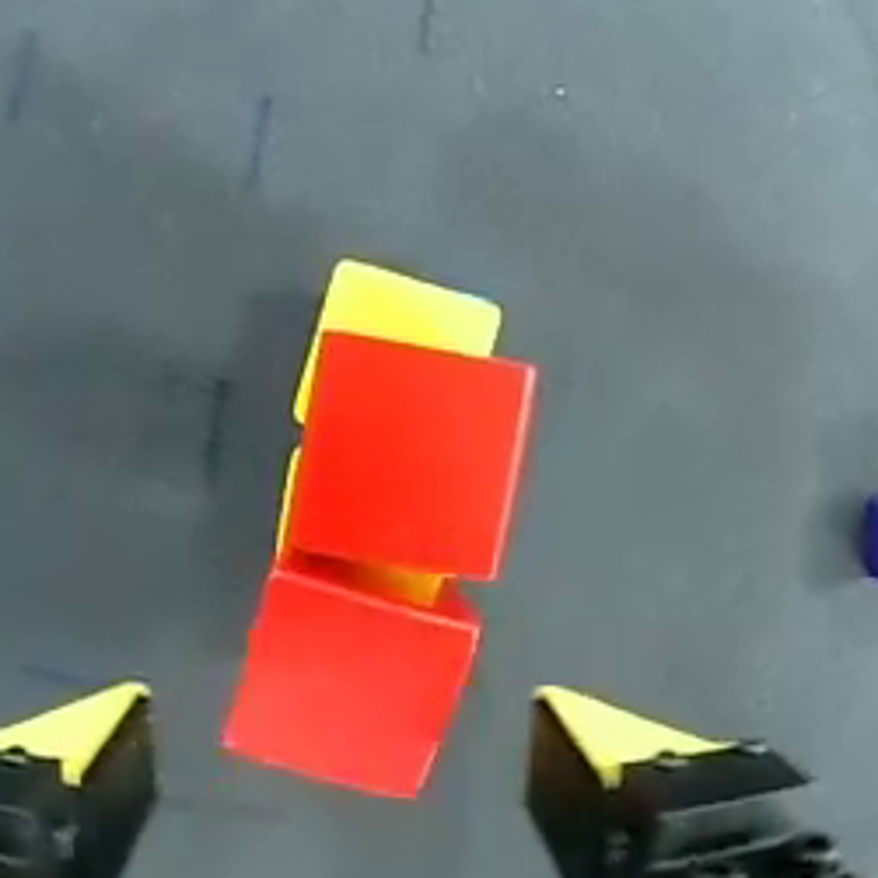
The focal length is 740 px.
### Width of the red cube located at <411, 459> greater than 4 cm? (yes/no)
no

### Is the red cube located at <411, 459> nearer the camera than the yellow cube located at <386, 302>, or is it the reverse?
the red cube

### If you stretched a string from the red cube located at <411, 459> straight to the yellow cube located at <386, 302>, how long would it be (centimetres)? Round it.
4 cm

